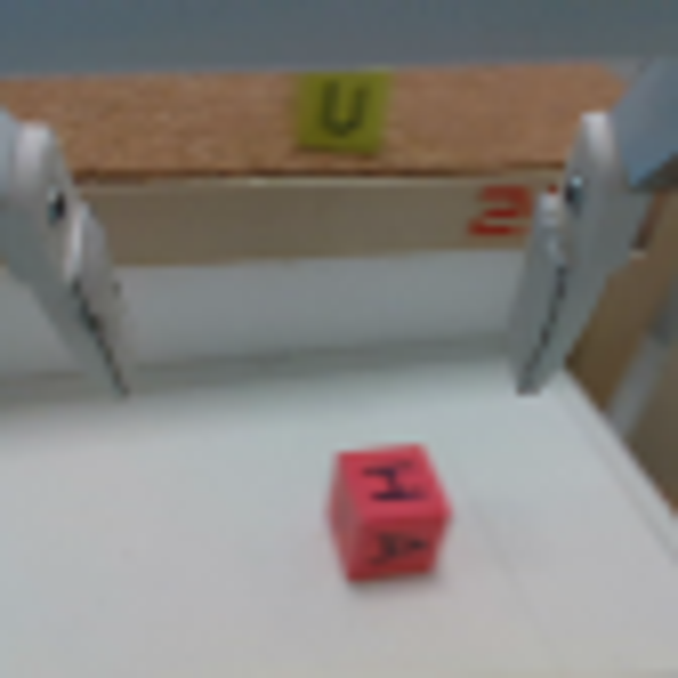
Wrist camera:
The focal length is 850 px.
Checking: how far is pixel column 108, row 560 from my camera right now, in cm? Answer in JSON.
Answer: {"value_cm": 30.4}
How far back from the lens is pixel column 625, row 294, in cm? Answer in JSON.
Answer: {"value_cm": 77.6}
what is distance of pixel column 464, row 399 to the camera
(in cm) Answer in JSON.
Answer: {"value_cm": 39.9}
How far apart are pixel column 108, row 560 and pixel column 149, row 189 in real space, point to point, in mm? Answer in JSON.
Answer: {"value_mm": 134}
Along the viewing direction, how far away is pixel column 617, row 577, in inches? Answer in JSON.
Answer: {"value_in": 13.2}
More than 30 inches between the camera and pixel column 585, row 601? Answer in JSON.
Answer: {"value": false}
